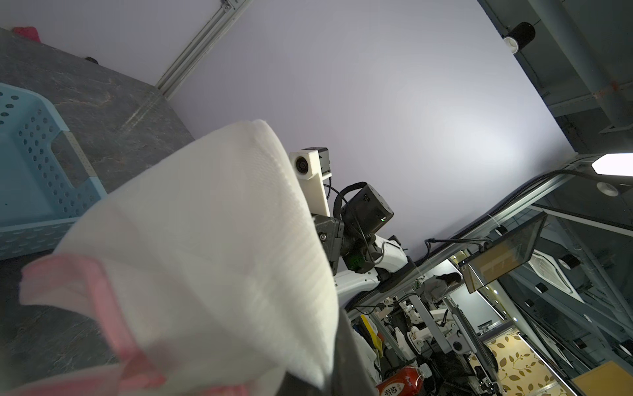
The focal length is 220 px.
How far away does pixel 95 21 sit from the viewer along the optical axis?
0.532m

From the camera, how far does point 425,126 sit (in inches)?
27.42

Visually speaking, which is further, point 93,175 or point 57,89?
point 57,89

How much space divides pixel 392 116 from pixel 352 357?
0.731m

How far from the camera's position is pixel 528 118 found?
65.3 cm

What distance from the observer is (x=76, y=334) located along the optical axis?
27.8cm

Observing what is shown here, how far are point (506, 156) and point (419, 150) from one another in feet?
0.834

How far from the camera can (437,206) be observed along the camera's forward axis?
72.0 centimetres

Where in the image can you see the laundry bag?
[205, 240]

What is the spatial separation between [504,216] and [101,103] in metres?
1.133

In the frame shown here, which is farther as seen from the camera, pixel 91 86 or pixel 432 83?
pixel 432 83

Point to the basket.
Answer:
(37, 137)

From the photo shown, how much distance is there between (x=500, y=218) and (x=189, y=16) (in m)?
1.119

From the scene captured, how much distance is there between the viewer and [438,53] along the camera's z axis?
667 millimetres

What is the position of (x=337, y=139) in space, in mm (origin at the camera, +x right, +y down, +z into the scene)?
(60, -173, 739)

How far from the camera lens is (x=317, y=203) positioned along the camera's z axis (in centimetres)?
26.6

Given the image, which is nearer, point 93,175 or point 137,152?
point 93,175

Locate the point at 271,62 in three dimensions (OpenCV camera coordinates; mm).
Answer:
(-160, -412, 741)

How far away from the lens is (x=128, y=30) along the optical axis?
23.33 inches
